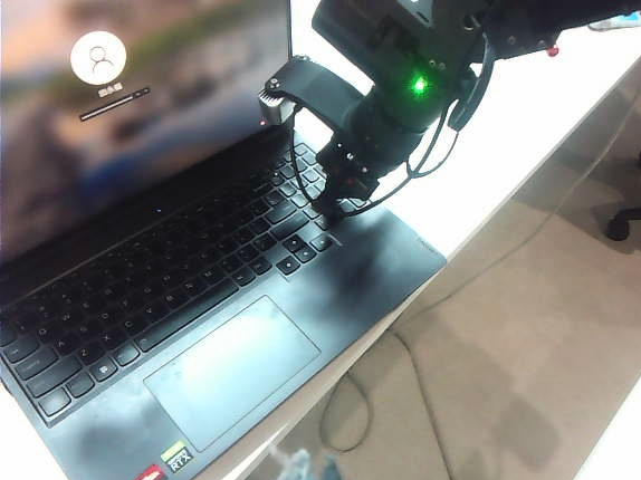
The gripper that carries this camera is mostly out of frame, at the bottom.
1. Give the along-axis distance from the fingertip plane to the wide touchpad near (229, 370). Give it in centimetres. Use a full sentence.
Counting only the direction the gripper points, the wide touchpad near (229, 370) is ahead of the jaw tips by 25.6 centimetres.
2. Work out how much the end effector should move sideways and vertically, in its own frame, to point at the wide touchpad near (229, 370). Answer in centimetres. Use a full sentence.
Aligning the claw with the wide touchpad near (229, 370) in the gripper's own frame takes 10.5 centimetres left and 19.3 centimetres down.
